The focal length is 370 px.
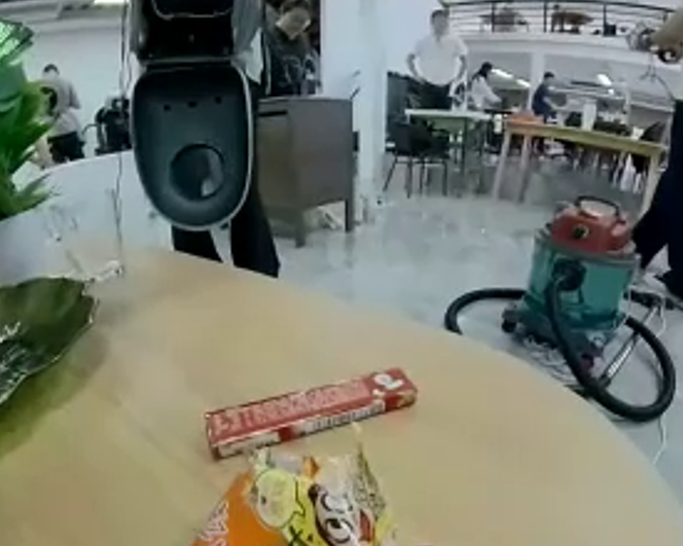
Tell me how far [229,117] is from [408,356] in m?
0.962

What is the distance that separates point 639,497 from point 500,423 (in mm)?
85

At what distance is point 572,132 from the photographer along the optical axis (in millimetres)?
2599

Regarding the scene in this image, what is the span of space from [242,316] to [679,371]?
4.565ft

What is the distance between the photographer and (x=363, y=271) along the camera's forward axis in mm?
1722

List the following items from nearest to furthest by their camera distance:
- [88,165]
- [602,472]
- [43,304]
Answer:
[602,472] → [43,304] → [88,165]

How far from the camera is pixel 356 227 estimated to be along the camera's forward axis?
2.464m

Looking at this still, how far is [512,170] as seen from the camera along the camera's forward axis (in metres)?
3.374

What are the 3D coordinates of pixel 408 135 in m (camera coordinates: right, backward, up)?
(0.581, -3.379, 1.246)

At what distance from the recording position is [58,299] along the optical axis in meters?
0.304

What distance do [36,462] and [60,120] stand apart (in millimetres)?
5448

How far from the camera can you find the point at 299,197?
199.5 centimetres

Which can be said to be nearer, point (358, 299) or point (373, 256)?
point (358, 299)

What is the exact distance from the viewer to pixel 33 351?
0.250 metres

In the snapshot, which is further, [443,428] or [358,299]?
[358,299]

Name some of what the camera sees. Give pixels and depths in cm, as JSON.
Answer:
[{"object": "red stick packet", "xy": [311, 410], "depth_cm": 19.0}, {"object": "orange-and-yellow snack packet", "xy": [306, 519], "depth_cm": 11.8}]

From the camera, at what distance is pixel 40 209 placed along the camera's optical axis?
0.421 m

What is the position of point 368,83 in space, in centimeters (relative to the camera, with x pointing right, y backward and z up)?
(30.2, -447.4, 228.5)
